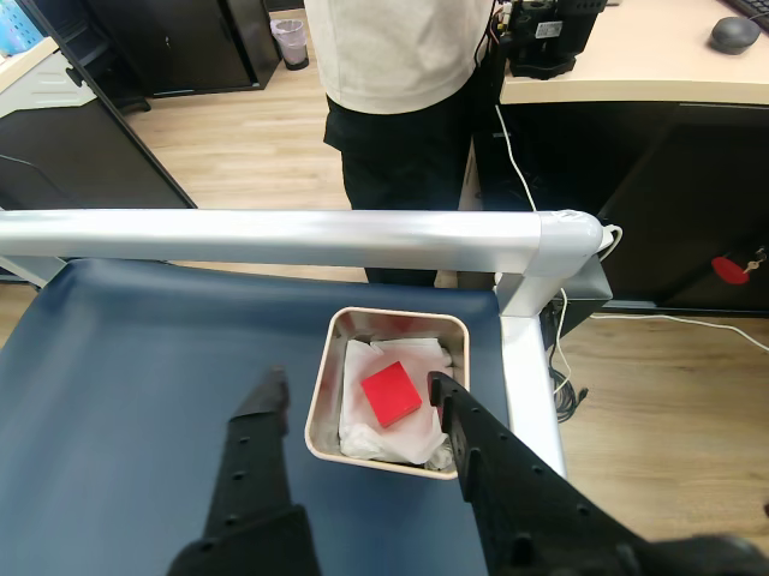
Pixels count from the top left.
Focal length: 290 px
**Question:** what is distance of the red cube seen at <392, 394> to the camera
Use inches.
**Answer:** About 6.8 inches from the camera.

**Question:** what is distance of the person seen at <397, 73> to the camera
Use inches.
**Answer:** About 16.5 inches from the camera.

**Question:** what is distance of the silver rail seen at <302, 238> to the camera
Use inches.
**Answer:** About 7.2 inches from the camera.

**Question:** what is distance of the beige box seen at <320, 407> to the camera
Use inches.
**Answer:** About 6.2 inches from the camera.

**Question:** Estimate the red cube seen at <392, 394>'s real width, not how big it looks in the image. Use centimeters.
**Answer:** Somewhere near 2.8 centimeters.

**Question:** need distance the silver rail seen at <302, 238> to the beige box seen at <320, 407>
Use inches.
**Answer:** They're about 3.9 inches apart.

